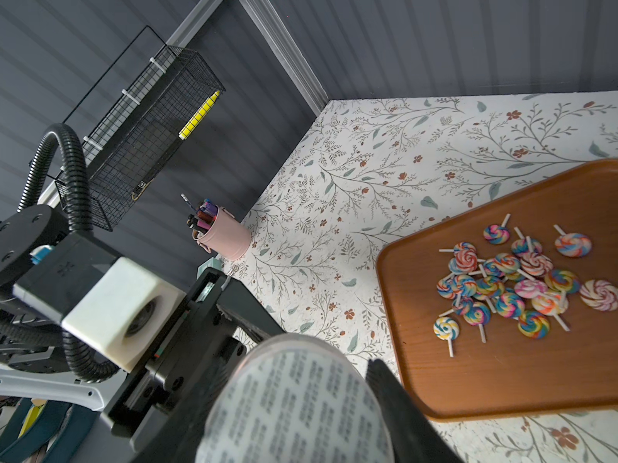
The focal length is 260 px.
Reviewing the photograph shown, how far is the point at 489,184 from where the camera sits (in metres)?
0.382

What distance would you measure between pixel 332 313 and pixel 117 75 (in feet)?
2.068

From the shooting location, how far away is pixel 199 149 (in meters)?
0.683

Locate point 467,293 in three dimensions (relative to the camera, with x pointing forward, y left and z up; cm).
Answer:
(32.2, -19.1, -7.0)

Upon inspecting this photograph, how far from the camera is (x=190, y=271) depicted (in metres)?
0.775

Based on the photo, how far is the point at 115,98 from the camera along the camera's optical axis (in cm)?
54.3

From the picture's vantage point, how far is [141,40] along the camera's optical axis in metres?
0.537

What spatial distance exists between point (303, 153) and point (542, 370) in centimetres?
62.6

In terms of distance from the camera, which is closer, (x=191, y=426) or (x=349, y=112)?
(x=191, y=426)

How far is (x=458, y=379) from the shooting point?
0.973 ft

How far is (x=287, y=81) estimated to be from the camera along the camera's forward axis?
758 mm

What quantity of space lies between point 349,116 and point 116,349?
693 millimetres

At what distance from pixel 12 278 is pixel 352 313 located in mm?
371

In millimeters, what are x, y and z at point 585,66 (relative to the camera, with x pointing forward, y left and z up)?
(352, -365, 203)

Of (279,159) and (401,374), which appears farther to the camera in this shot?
(279,159)

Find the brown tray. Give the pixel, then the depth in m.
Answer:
(603, 361), 0.243 m

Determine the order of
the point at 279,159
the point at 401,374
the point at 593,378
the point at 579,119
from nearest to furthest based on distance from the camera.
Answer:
1. the point at 593,378
2. the point at 401,374
3. the point at 579,119
4. the point at 279,159

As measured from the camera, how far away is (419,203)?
434mm
